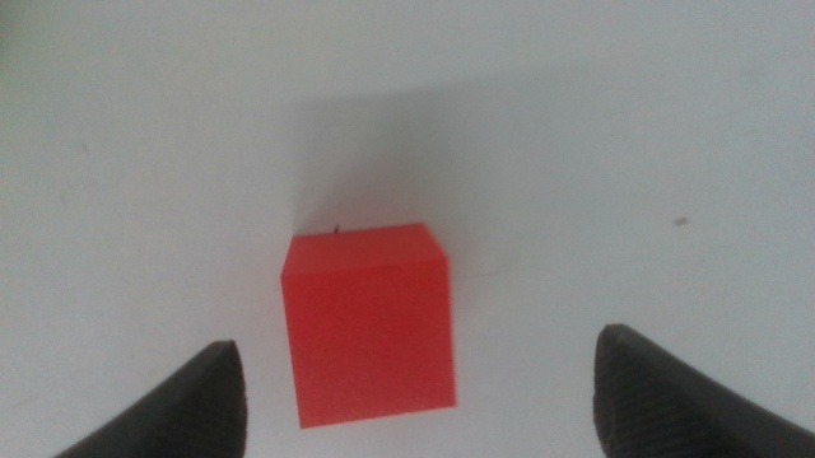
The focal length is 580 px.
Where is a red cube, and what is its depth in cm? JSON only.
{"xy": [363, 277], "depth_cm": 16.0}
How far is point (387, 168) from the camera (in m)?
0.211
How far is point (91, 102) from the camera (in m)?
0.187
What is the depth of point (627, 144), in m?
0.225
